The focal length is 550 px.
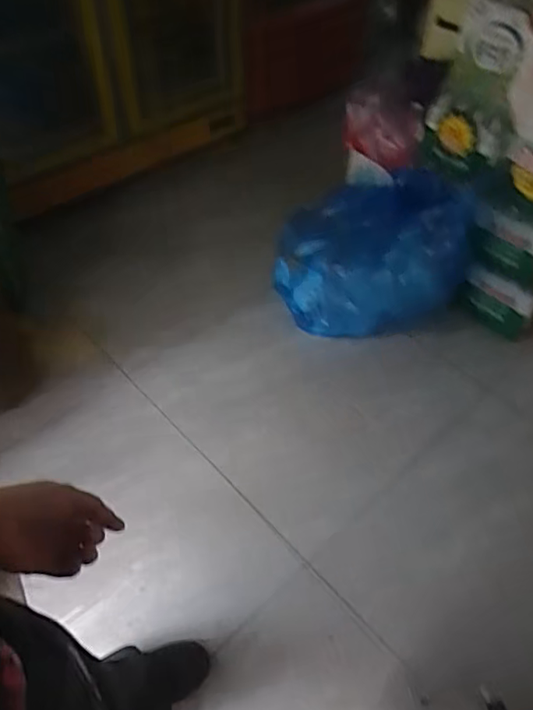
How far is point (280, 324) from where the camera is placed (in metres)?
1.86

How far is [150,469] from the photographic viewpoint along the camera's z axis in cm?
150.4

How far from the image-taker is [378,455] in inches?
59.87

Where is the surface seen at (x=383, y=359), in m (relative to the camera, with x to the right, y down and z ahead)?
(0.361, 0.013, 1.679)

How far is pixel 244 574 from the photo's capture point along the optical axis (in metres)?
1.35

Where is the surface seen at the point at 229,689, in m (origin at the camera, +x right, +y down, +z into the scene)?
(-0.079, 0.711, 1.158)

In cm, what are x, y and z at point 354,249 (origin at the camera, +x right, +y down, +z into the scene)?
(27.1, -32.7, 168.6)

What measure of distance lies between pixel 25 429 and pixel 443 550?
1.19 meters

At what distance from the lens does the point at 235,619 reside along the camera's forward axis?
1.27 meters

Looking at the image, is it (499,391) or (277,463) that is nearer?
(277,463)

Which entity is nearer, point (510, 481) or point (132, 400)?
point (510, 481)

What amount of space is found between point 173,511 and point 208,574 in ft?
0.62

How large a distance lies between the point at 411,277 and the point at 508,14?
2.371 feet

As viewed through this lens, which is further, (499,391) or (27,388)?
(499,391)

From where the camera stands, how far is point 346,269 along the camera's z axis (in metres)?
1.69

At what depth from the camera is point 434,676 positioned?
3.923 ft

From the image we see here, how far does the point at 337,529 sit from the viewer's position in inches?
55.61

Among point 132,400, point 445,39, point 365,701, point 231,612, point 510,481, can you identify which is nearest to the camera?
point 365,701

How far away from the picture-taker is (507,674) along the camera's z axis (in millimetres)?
1197

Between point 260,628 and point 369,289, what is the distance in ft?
3.26

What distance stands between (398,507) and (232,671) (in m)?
0.57

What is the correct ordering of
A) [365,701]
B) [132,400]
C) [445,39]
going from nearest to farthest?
[365,701] < [132,400] < [445,39]

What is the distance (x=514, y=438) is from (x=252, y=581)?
856 mm
